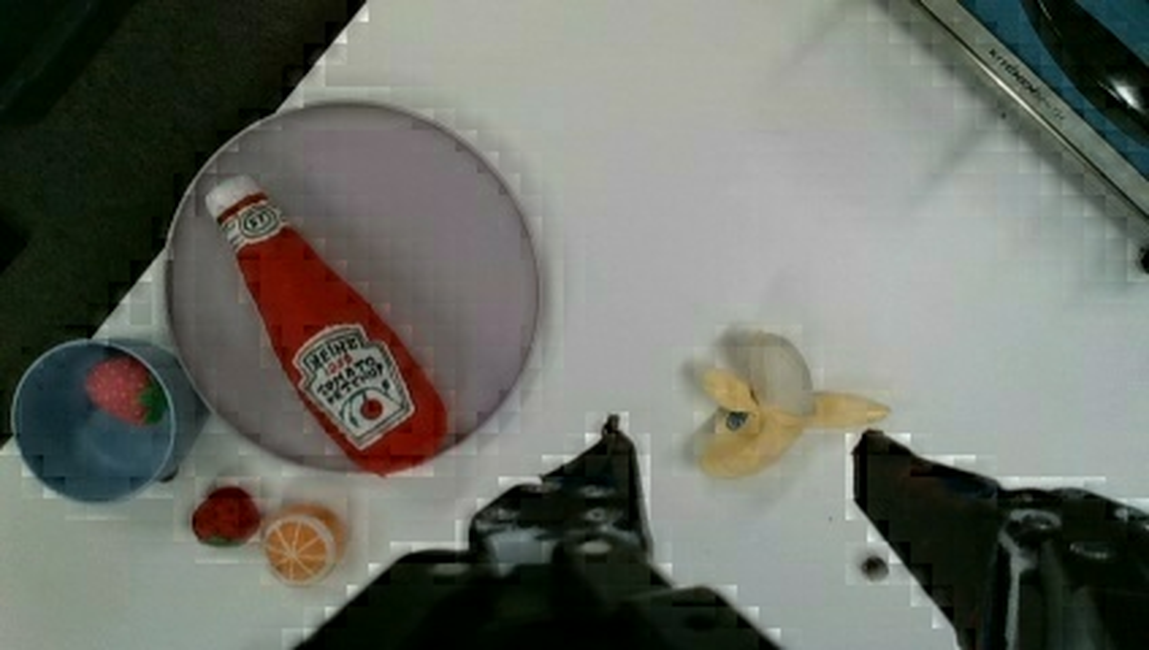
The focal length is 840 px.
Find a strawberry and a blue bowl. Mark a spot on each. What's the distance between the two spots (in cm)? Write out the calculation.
Strawberry: pixel (228, 515), depth ≈ 56.0 cm
Blue bowl: pixel (52, 448), depth ≈ 55.2 cm
Gap across the image ≈ 12.2 cm
Depth gap = 56.0 - 55.2 = 0.8 cm
Straight-line distance = √(gap across the image² + depth gap²) = √(12.2² + 0.8²) = 12.2 cm
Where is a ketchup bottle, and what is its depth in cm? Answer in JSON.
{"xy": [326, 348], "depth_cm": 51.6}
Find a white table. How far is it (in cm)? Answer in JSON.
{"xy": [814, 174], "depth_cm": 57.5}
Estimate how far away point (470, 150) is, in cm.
57.2
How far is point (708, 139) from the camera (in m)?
0.57
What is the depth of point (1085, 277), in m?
0.57
